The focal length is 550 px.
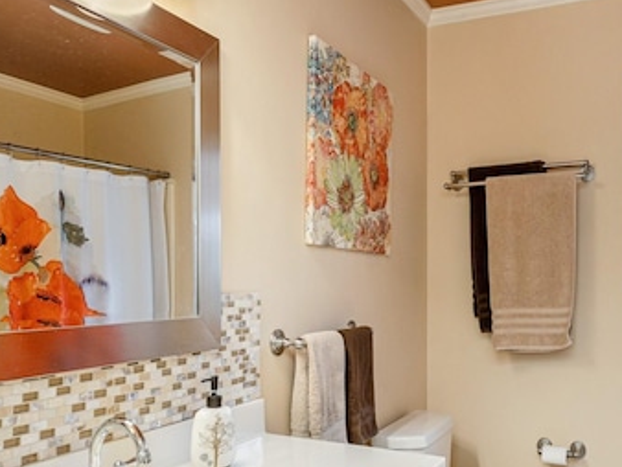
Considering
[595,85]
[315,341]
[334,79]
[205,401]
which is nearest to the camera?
[205,401]

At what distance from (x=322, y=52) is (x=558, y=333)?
135 centimetres

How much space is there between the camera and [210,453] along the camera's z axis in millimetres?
1142

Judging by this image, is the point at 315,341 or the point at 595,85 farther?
the point at 595,85

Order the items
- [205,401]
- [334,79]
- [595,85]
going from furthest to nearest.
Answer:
[595,85] → [334,79] → [205,401]

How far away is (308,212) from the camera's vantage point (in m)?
1.67

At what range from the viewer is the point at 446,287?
2.41m

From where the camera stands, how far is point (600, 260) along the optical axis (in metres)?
2.07

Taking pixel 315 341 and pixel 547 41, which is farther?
pixel 547 41

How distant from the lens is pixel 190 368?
4.16ft

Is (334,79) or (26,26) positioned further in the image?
(334,79)

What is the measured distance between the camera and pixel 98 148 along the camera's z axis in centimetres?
117

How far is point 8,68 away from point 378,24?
143cm

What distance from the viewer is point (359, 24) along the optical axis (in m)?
2.03

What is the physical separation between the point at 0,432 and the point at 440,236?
1.89 metres

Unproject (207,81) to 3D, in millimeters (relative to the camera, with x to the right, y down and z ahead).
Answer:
(-225, -341, 1364)

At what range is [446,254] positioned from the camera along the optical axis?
95.7 inches

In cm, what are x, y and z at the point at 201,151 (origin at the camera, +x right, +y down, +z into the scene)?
(-24, -18, 134)

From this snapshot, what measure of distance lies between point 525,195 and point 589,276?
0.43m

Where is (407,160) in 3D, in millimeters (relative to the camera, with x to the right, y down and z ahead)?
(421, -303, 2333)

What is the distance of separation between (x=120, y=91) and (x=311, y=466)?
865 millimetres

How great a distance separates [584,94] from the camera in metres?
2.18

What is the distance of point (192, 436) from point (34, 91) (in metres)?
0.72
